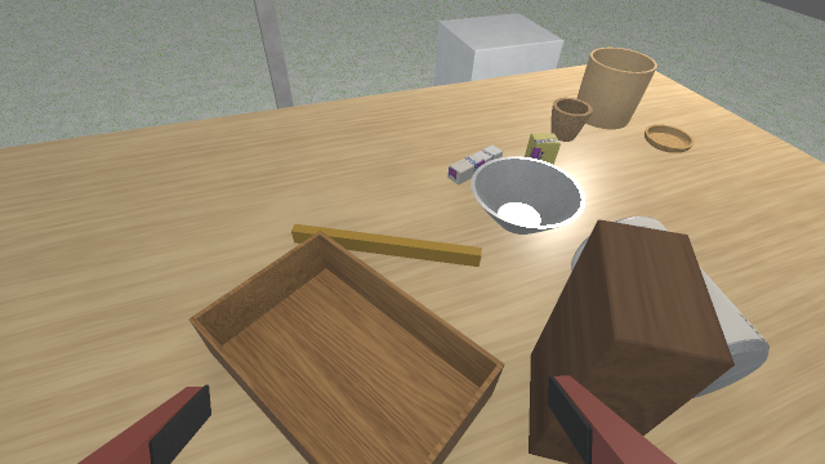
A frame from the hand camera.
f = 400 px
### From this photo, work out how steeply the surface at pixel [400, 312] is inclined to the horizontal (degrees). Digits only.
90

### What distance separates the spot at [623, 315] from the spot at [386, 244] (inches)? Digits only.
8.6

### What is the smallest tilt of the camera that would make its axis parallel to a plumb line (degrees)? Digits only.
45

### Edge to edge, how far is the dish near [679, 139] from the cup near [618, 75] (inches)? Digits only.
1.0

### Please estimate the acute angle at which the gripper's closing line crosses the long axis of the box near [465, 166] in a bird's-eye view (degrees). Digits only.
38

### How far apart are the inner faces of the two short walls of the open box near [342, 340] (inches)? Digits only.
6.3

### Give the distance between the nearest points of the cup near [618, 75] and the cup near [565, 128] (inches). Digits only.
1.0

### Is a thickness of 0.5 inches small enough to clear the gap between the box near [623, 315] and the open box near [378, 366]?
Yes.

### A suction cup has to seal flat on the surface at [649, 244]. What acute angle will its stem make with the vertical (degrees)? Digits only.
0

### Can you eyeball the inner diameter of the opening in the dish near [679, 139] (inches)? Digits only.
2.0

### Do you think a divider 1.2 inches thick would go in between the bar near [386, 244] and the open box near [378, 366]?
No.

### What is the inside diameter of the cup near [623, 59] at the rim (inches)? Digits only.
2.8

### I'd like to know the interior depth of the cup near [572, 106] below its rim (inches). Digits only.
1.2

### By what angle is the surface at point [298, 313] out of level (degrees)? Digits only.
0

